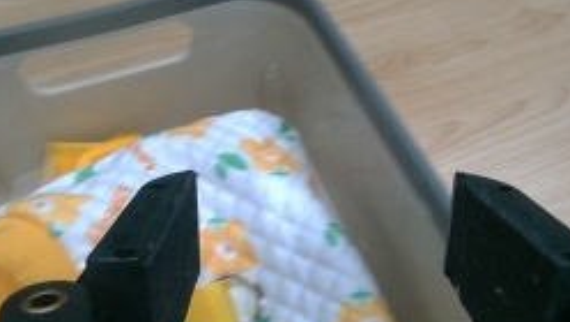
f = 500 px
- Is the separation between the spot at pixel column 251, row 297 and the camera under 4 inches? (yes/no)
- No
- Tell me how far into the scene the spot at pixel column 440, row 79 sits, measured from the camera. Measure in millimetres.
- 326 millimetres
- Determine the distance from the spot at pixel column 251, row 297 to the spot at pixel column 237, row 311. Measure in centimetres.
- 0.8 centimetres
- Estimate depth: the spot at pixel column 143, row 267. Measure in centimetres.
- 7.0 centimetres
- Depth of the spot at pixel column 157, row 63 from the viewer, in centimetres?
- 25.8 centimetres
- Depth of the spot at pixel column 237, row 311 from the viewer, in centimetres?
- 20.7 centimetres
